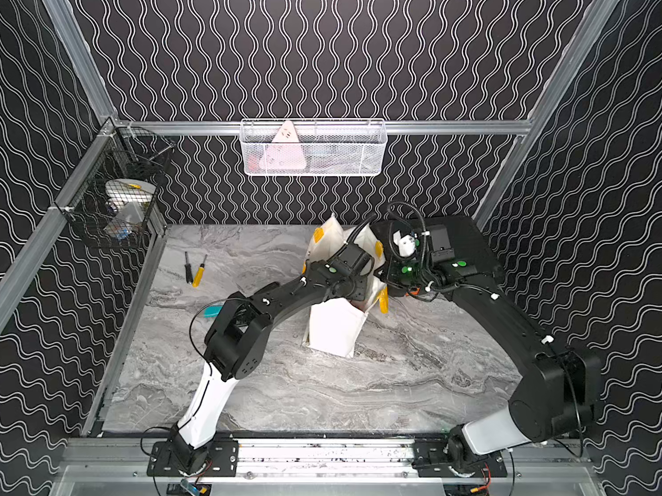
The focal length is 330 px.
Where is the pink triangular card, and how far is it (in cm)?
(283, 153), 88.1 cm
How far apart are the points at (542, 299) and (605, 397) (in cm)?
27.6
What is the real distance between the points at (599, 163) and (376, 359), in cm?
69.6
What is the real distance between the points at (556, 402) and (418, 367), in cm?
48.2
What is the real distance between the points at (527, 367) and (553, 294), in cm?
56.1
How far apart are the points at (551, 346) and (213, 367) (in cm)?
52.0
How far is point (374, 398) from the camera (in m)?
0.851
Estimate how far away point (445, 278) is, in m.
0.610
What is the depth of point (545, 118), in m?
0.910
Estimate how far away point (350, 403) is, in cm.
84.4
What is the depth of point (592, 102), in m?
0.770
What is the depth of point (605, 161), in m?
0.725
